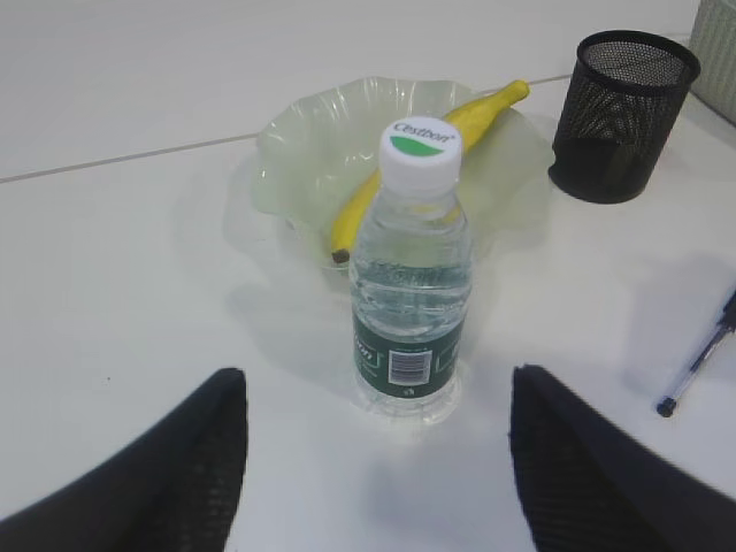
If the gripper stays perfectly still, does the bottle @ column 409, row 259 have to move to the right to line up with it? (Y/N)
N
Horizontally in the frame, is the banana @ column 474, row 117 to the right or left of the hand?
right
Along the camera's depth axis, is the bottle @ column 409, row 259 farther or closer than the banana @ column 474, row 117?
closer
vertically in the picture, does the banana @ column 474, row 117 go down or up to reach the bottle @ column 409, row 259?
down
